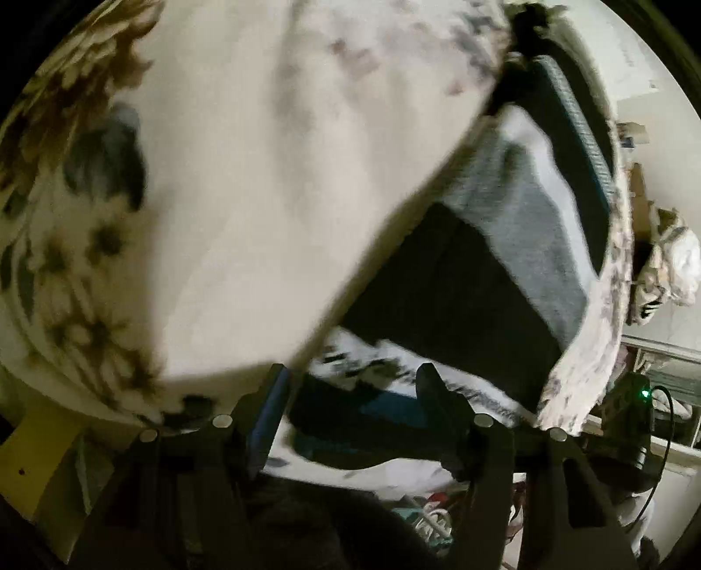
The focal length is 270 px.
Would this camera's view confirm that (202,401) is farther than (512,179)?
No

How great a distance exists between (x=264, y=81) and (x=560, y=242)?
23.3 centimetres

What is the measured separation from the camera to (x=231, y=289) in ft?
0.36

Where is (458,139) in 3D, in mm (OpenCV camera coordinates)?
(63, -92, 129)

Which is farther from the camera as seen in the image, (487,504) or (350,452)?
(350,452)

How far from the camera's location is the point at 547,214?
15.9 cm

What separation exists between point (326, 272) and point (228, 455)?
0.09 metres

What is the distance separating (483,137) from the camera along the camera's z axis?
0.13m

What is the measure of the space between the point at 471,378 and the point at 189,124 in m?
0.20

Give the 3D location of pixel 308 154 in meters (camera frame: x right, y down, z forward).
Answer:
(-0.019, -0.062, 0.105)

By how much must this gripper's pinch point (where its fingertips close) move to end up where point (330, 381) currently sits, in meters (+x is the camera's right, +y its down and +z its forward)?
(-0.011, 0.008, 0.001)

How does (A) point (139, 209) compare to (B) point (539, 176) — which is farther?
(B) point (539, 176)

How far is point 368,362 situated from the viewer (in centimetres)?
13.4

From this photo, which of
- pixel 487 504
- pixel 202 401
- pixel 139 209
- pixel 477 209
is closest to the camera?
pixel 487 504

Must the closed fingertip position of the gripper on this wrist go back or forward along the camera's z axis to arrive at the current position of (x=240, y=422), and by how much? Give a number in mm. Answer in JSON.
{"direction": "back", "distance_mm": 57}

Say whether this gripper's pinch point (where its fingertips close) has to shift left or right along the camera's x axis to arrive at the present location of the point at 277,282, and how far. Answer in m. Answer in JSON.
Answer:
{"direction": "left", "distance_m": 0.033}

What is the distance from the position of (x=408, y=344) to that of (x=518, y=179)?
130 mm

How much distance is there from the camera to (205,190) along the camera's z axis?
0.10m

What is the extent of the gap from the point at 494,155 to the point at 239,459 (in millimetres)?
195

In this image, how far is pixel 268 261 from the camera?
0.11 meters

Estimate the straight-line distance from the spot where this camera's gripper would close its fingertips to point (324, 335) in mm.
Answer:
20

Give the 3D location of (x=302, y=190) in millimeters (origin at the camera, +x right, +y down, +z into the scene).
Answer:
(-22, -47, 110)

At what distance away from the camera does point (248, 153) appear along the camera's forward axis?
9.6cm

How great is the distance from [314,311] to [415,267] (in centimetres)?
5.4

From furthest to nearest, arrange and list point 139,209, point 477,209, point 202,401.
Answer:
point 477,209 > point 202,401 > point 139,209

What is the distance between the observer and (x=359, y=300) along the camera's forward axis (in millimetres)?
131

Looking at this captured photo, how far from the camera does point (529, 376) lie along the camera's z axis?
0.18 meters
